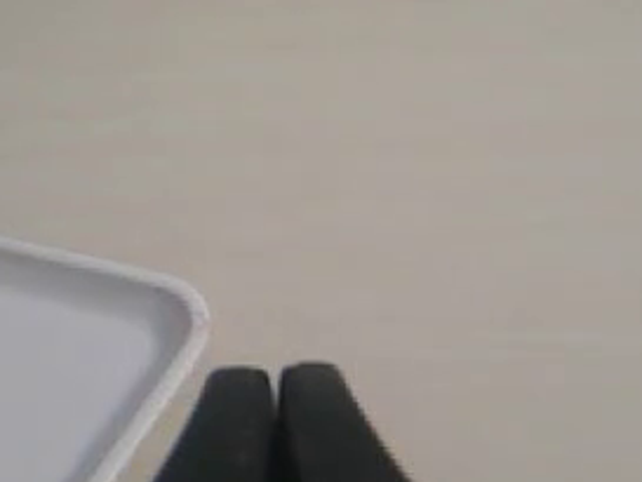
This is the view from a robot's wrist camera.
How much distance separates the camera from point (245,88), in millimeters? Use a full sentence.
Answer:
The distance from the camera to point (245,88) is 536 millimeters.
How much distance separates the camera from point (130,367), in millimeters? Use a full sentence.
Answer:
The distance from the camera to point (130,367) is 392 millimeters.
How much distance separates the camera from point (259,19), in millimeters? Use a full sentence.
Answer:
The distance from the camera to point (259,19) is 592 millimeters.
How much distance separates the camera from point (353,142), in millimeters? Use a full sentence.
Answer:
The distance from the camera to point (353,142) is 494 millimeters.
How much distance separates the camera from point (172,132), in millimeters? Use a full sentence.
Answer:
The distance from the camera to point (172,132) is 508 millimeters.
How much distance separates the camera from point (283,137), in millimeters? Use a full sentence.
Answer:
The distance from the camera to point (283,137) is 499 millimeters.
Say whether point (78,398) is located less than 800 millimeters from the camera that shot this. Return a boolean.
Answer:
True
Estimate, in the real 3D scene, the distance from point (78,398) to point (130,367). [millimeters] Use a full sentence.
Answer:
The distance of point (78,398) from point (130,367) is about 20 millimeters.
